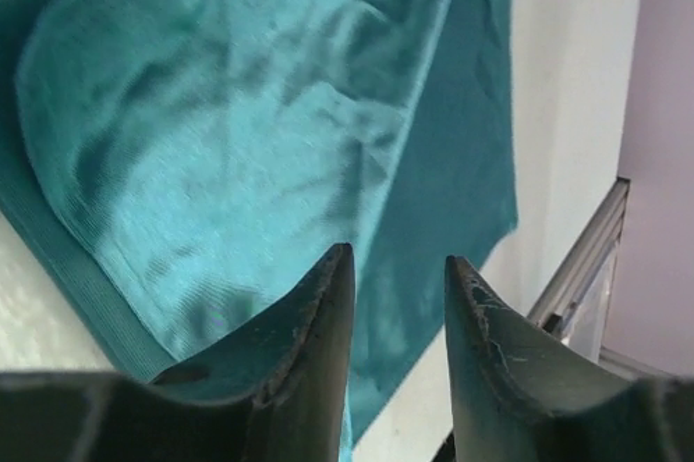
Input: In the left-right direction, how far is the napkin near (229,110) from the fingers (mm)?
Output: Probably 48 mm left.
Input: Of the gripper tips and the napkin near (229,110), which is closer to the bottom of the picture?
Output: The gripper tips are nearer the bottom of the picture than the napkin near (229,110).
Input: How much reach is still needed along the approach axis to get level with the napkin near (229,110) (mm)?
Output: About 44 mm along the axis.
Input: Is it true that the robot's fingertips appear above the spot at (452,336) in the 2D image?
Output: Yes.
